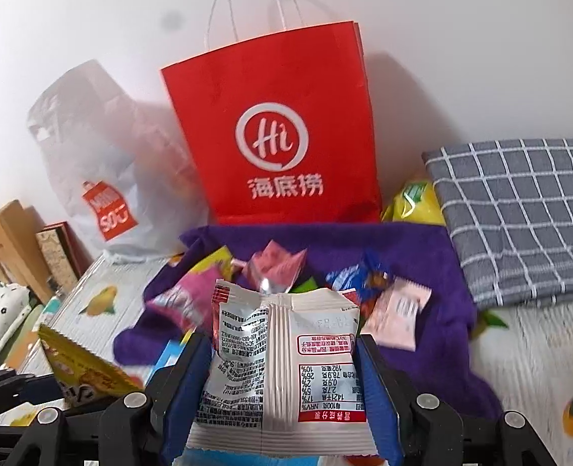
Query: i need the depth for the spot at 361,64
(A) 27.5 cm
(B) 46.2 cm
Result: (A) 27.5 cm
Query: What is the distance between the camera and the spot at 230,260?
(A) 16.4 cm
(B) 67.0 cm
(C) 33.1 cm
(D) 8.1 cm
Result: (C) 33.1 cm
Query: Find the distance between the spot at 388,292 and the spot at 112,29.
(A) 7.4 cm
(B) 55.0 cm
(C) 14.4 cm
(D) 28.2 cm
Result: (B) 55.0 cm
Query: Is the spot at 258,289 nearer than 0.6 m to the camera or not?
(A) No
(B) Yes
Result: (B) Yes
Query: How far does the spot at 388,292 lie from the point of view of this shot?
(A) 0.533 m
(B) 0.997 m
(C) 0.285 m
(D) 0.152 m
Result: (C) 0.285 m
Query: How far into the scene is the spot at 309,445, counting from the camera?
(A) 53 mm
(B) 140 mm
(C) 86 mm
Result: (C) 86 mm
